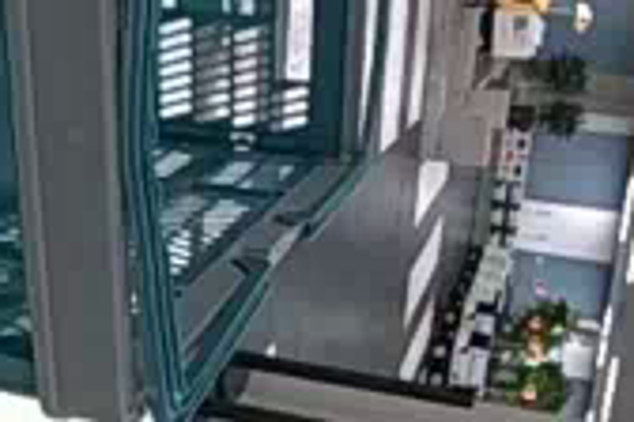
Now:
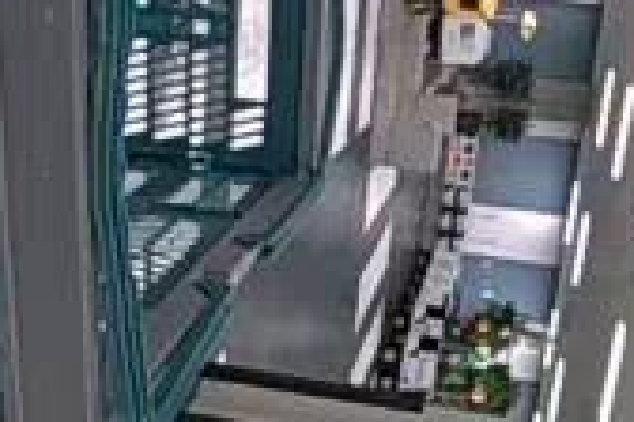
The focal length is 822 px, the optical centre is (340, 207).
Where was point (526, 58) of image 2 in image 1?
[580, 51]
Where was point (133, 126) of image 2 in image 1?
[176, 107]
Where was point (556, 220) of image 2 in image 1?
[611, 216]
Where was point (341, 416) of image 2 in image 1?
[387, 409]
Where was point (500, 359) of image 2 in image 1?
[552, 357]
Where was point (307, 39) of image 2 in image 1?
[351, 17]
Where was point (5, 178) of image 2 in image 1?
[35, 141]
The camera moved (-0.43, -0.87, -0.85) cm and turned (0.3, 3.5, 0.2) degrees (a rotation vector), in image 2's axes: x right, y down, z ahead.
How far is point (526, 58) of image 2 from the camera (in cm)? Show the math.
Same point in image 1: (580, 51)
Lens distortion: small
With the camera's turn undone = (580, 51) rotated by (-0.3, -3.5, -0.2) degrees = (526, 57)
Shift in y = 57 - 58 = -1 px, too small to triangulate
Estimated depth ≈ 1131.1 cm
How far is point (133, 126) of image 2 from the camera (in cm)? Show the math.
Same point in image 1: (176, 107)
Lens distortion: small
With the camera's turn undone = (176, 107) rotated by (-0.3, -3.5, -0.2) degrees = (123, 111)
Shift in y = 111 - 126 = -15 px
Pixels from centre = 111 - 207 = -96 px
Depth = (focal length * move down - pixels from centre * move ahead) / shift = (822 * (-0.87) - (-96) * (-0.85)) / (-15) = (-715.14 - 81.6) / (-15) = -796.74 / (-15) = 53.1 cm
